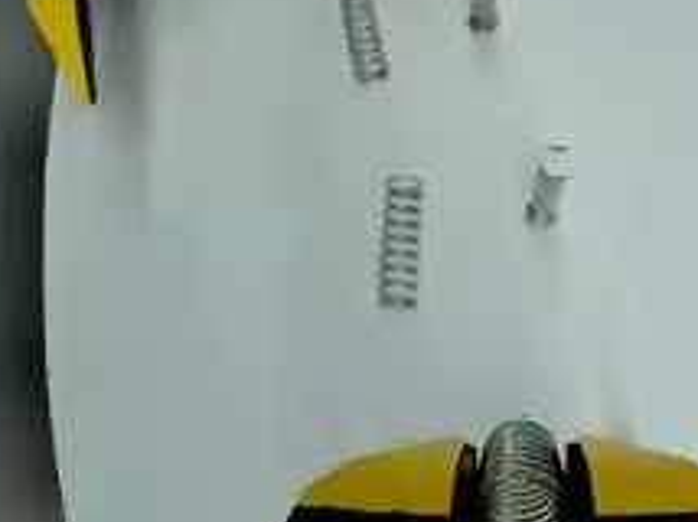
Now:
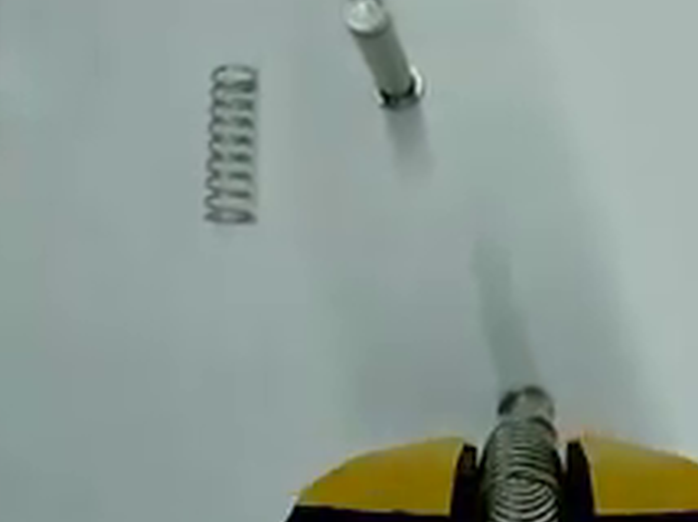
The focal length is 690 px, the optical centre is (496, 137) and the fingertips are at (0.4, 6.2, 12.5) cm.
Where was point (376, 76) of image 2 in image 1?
[529, 199]
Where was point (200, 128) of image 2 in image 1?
[374, 227]
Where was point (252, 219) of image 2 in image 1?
[415, 306]
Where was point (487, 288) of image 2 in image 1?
[606, 381]
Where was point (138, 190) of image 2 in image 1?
[310, 272]
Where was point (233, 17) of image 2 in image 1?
[398, 133]
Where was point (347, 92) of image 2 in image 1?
[500, 210]
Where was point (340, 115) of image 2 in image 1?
[494, 228]
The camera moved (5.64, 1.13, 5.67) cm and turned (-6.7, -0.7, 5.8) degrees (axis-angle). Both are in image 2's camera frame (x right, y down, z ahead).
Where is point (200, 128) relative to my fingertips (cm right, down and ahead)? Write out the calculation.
Match in image 1: (374, 227)
Lens distortion: too large to triangulate
Estimated depth ≈ 22.4 cm
Right of the camera ≈ -10.3 cm
Down from the camera ≈ -0.3 cm
Offset = (right, down, depth) − fingertips = (-10.3, -0.3, 22.4) − (0.4, 6.2, 12.5) = (-10.7, -6.5, 9.9) cm
If I closed now, would that point be between the fingertips? no
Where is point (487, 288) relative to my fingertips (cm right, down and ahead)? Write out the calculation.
Match in image 1: (606, 381)
Lens distortion: large, but it mostly cancels out here
Without the rotation = (606, 381) rotated by (6.7, 0.7, -5.8) degrees = (630, 282)
Parallax in x = 630 − 487 = 143 px
Pixels from centre = 630 − 496 = 134 px
Depth = (focal length × move right − pixels from centre × move ahead) ÷ parallax = (690 × 5.64 − 134 × 5.67) ÷ 143 = (3891.6 − 759.78) ÷ 143 = 3131.82 ÷ 143 = 21.9 cm
Right of the camera = (x − centre x) × depth ÷ focal length = (487 − 496) × 21.9 ÷ 690 = -0.3 cm
Down from the camera = (y − centre y) × depth ÷ focal length = (288 − 137) × 21.9 ÷ 690 = 4.8 cm
Offset = (right, down, depth) − fingertips = (-0.3, 4.8, 21.9) − (0.4, 6.2, 12.5) = (-0.7, -1.4, 9.4) cm
If I closed now, would that point be between the fingertips? no
